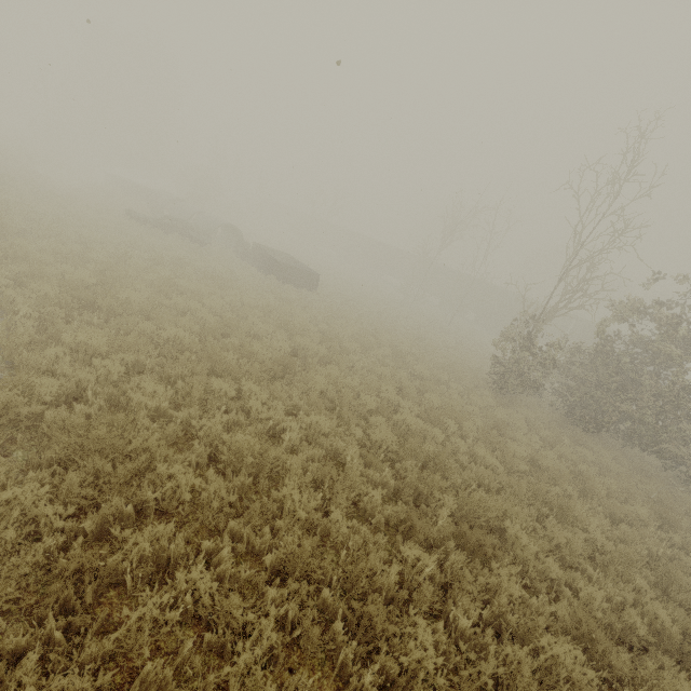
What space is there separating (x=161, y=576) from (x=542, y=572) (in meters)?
5.89

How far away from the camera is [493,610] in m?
4.57

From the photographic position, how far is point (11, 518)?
10.7ft

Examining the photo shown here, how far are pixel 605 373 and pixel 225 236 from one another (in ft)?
83.1

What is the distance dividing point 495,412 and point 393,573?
9.13 metres

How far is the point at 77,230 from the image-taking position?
14156 millimetres

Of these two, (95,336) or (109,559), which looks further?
(95,336)

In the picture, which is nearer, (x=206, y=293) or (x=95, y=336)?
(x=95, y=336)

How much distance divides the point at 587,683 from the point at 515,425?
27.6 ft

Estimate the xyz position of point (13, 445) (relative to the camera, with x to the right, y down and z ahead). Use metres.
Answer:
(-4.28, 1.29, 4.45)

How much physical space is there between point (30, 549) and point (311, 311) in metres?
13.1

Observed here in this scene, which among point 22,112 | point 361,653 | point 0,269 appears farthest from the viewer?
point 22,112

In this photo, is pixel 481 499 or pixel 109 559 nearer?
pixel 109 559

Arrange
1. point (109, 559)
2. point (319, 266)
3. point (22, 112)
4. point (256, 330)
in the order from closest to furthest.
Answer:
1. point (109, 559)
2. point (256, 330)
3. point (319, 266)
4. point (22, 112)

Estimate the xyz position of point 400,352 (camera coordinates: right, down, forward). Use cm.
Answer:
(227, 29, 1437)

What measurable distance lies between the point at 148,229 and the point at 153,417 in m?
18.0

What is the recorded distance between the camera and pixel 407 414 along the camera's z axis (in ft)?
31.1

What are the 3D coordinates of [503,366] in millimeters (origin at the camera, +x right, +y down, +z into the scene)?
(6924, 922, 15125)

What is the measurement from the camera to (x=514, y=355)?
1390 centimetres

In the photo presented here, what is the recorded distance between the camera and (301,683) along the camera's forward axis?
3184mm

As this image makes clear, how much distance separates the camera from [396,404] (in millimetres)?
9680

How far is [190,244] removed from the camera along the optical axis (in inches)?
748
